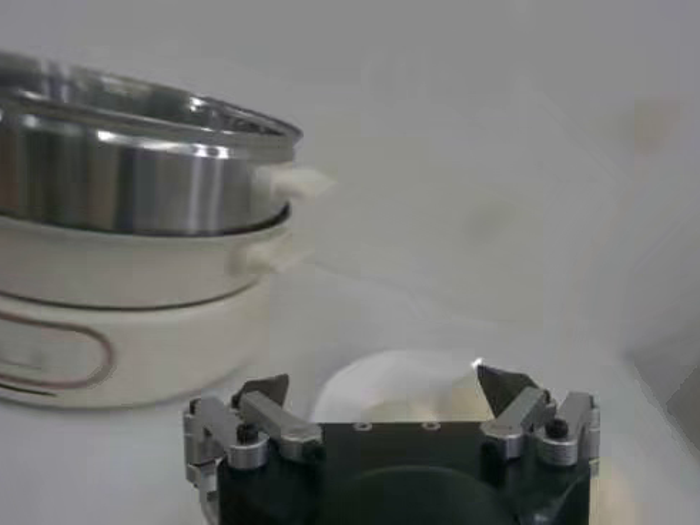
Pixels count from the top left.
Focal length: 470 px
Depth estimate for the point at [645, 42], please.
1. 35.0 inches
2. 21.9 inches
2.
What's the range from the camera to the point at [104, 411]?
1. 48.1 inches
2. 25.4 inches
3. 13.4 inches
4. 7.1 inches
3.
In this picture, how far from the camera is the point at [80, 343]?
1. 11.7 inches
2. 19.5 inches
1.
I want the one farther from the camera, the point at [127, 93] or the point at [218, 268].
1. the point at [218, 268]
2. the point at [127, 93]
2.
